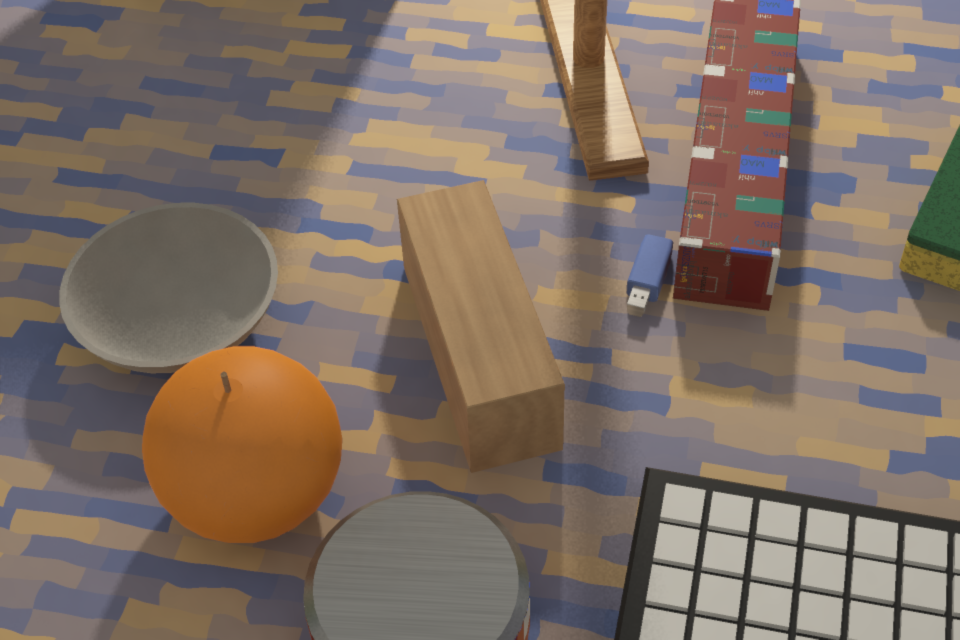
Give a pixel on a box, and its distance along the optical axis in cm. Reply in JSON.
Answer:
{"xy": [740, 156], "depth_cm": 66.5}

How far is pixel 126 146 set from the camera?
737 mm

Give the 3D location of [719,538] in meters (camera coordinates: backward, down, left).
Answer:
(-0.560, 0.086, -0.094)

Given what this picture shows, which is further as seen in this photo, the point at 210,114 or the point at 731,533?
the point at 210,114

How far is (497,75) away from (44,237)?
9.82 inches

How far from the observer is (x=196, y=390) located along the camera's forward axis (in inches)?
21.49

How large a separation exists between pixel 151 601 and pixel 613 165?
11.98 inches

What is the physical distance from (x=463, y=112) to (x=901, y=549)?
324 millimetres

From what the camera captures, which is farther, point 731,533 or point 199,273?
point 199,273

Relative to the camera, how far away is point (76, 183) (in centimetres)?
72.1

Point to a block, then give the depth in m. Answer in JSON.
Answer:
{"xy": [481, 327], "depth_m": 0.592}

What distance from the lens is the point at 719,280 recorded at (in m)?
0.644

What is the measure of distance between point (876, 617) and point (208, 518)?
25.6cm

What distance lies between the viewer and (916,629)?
53.3 cm

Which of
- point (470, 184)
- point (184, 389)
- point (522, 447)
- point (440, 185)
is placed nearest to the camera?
point (184, 389)

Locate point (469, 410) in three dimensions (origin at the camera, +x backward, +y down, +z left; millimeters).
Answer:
(-568, 36, 4)

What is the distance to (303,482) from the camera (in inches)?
21.52

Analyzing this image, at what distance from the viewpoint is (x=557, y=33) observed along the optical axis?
76.6 cm

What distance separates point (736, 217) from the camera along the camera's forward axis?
0.640m
